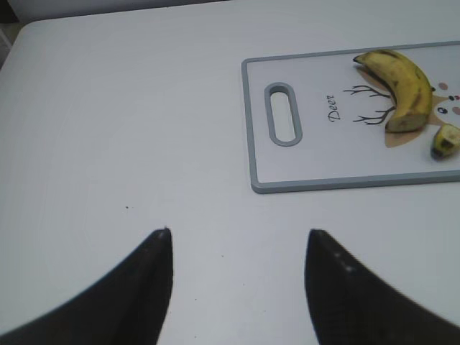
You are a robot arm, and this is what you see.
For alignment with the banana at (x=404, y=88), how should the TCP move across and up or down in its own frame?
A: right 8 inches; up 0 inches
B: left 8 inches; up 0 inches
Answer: A
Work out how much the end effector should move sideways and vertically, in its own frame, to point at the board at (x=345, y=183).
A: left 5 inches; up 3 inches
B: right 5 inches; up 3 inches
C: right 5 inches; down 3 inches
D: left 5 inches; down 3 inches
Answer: C
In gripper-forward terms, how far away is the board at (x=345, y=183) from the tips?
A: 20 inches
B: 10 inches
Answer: B
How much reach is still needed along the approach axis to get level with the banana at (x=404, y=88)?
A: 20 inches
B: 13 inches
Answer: B
